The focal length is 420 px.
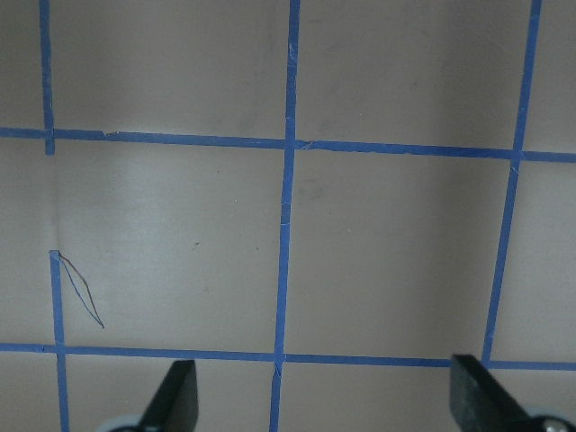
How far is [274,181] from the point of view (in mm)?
441

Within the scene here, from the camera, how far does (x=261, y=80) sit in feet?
1.38

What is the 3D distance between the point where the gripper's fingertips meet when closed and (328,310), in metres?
0.31

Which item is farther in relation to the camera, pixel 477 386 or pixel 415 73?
pixel 415 73

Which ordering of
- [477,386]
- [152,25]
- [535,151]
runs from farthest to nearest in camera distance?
[535,151] → [152,25] → [477,386]

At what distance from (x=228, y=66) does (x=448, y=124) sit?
0.23 metres

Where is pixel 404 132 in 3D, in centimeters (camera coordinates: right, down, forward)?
(11.9, -8.6, 43.4)

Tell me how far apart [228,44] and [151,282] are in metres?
0.26

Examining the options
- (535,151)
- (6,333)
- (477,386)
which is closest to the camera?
(477,386)

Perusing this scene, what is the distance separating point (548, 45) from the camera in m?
0.42

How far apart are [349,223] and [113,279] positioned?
26.5 centimetres

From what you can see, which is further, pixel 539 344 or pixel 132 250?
pixel 539 344

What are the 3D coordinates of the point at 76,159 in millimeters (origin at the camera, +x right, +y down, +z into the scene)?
(-221, -58, 434)

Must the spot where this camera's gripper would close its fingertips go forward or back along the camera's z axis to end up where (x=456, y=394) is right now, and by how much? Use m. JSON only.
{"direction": "back", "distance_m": 0.020}

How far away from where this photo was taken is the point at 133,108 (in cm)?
42.5

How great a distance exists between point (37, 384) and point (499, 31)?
0.63 metres

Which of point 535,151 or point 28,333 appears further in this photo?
point 28,333

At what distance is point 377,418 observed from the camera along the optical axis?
496mm

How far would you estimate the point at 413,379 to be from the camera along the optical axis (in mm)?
487

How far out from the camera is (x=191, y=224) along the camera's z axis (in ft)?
1.47

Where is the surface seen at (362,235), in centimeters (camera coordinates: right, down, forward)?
(7.8, 2.1, 45.4)

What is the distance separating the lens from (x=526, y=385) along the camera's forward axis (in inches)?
19.33

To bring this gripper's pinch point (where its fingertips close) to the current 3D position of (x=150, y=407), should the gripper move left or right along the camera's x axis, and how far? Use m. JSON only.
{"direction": "left", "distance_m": 0.050}

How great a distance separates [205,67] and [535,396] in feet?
1.73

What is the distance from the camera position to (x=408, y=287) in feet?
1.53

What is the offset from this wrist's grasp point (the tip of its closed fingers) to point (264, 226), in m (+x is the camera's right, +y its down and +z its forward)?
(-0.039, -0.047, 0.290)

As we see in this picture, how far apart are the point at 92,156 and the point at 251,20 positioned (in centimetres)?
21.3
